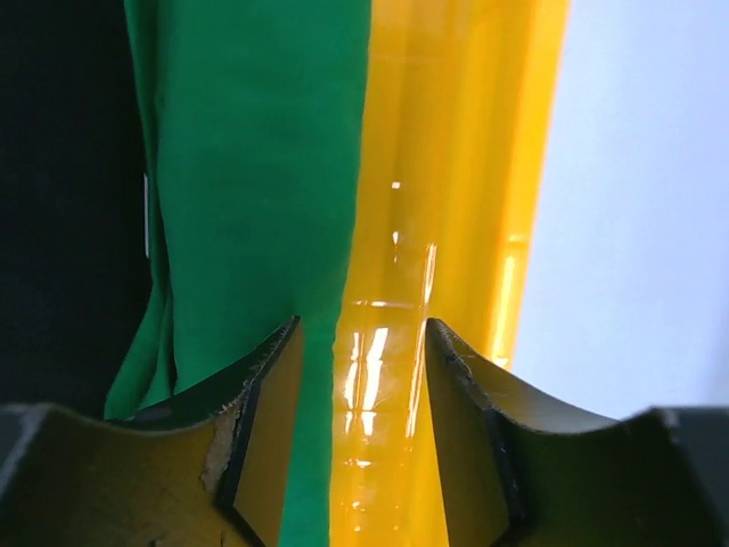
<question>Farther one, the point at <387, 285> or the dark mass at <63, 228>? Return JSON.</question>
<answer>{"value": "point at <387, 285>"}</answer>
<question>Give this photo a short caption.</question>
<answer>Gripper above green fabric and shiny yellow plastic</answer>
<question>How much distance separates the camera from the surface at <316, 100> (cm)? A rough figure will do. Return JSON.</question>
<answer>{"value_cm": 14}</answer>
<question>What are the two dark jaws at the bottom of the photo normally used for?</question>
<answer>Gripping and picking things up</answer>
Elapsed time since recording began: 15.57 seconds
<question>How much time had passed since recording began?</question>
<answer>15.57 seconds had passed since recording began.</answer>
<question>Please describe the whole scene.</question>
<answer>Two dark gripper fingers reach in from the bottom corners over a piece of green fabric and a glossy yellow-orange surface with a raised edge. A black area fills the left side, and a plain pale surface is on the right.</answer>
